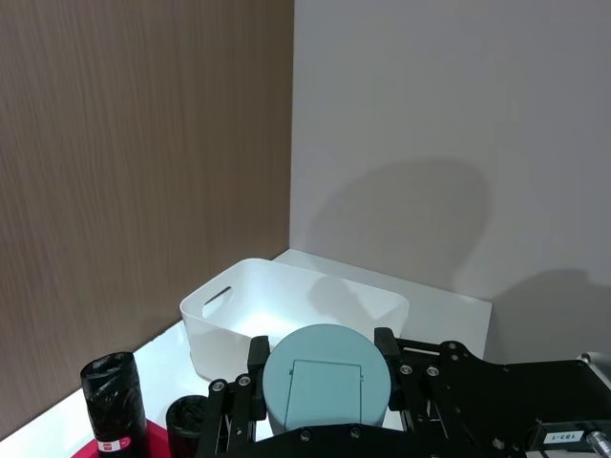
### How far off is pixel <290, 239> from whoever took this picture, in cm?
95.6 cm.

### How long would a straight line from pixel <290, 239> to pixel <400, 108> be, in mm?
415 mm.

